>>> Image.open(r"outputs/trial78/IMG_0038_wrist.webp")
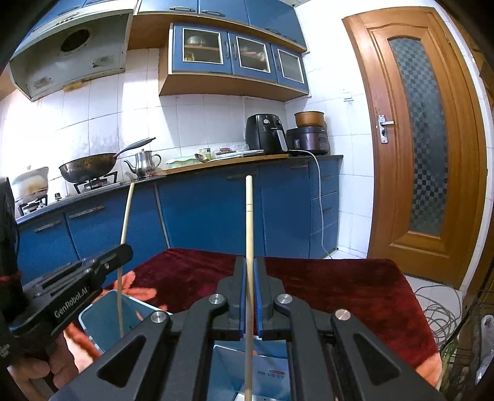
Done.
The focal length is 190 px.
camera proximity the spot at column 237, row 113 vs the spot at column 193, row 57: The spot at column 193, row 57
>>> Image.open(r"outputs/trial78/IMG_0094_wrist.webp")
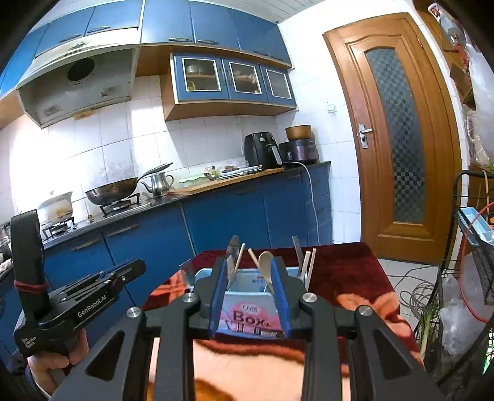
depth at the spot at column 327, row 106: 127.6 cm
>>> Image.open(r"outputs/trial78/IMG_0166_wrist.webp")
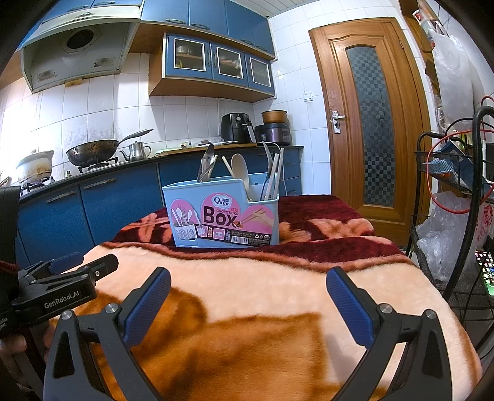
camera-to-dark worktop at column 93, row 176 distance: 57.2 cm
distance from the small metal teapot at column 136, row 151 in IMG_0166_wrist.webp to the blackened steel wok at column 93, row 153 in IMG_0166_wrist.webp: 39.6 cm
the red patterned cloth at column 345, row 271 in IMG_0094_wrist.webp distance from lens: 39.3 cm
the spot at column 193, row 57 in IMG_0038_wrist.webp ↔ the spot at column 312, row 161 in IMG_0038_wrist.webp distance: 93.9 cm
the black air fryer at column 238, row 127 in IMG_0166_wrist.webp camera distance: 129.9 cm
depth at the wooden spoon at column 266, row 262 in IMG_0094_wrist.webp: 28.8 cm
